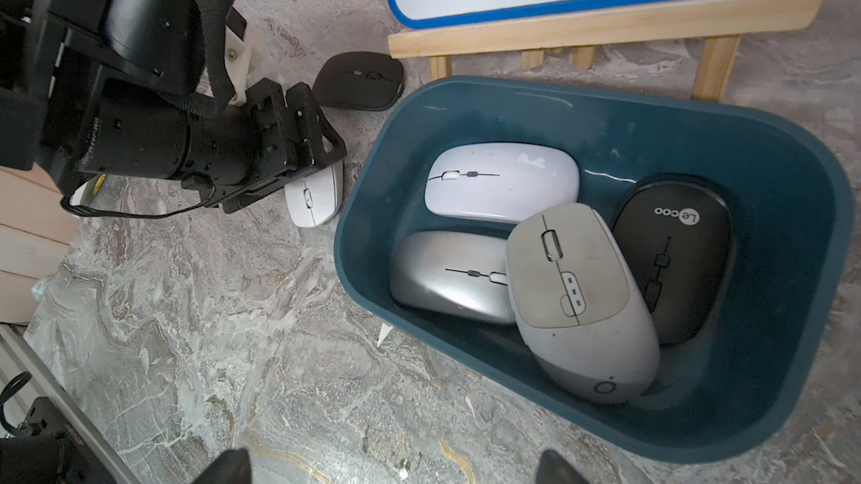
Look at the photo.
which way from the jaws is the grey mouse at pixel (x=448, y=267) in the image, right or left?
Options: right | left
right
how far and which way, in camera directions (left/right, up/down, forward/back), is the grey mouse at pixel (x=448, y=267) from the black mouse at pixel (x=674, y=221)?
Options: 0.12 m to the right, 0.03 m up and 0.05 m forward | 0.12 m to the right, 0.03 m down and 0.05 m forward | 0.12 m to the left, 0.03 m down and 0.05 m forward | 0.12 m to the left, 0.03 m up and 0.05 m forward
0.12 m to the left, 0.03 m down and 0.05 m forward
